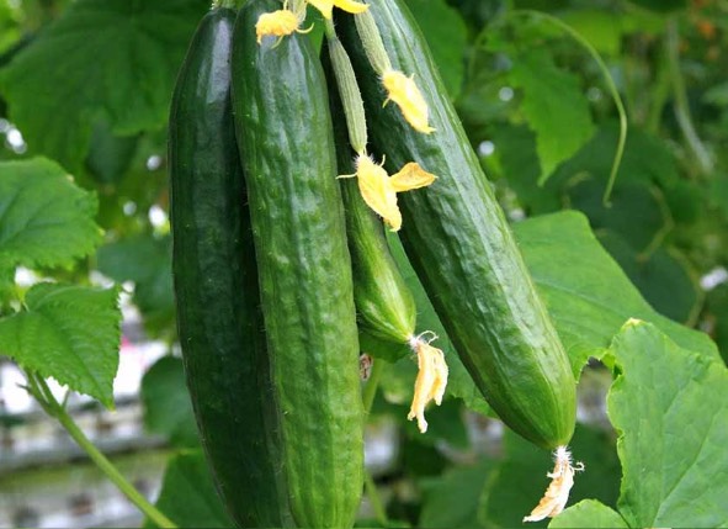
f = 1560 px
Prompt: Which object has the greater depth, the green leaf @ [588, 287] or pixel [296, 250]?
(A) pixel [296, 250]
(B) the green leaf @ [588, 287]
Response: B

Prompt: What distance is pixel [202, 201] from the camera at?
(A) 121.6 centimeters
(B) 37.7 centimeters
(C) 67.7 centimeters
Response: C

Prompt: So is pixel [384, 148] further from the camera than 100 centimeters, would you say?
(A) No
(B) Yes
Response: A

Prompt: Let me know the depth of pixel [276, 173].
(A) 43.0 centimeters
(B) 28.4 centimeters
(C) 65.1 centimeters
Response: C

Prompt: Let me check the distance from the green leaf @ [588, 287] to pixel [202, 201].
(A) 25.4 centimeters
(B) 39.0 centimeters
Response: A

